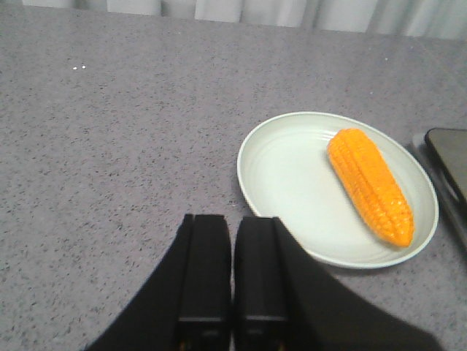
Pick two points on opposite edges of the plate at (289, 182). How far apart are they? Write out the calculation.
Physical span ≈ 19.5 cm
Edges: (256, 127), (422, 249)
Span in pixels = √((422 - 256)² + (249 - 127)²) = 206 px
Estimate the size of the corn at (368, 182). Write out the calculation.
Physical span ≈ 13.2 cm
Edges: (340, 130), (404, 246)
Span in pixels = √((404 - 340)² + (246 - 130)²) = 132 px
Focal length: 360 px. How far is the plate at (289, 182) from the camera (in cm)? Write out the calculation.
Distance = focal length · physical span / span in pixels = 360 · 19.5 / 206 = 34.1 cm
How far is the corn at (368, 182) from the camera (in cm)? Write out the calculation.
Distance = focal length · physical span / span in pixels = 360 · 13.2 / 132 = 36.0 cm
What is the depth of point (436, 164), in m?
0.39
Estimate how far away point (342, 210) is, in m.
0.36
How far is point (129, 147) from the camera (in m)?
0.39
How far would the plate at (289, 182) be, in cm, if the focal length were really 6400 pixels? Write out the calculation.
Distance = focal length · physical span / span in pixels = 6400 · 19.5 / 206 = 605.8 cm
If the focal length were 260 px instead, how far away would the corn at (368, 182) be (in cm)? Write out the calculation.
Distance = focal length · physical span / span in pixels = 260 · 13.2 / 132 = 26.0 cm
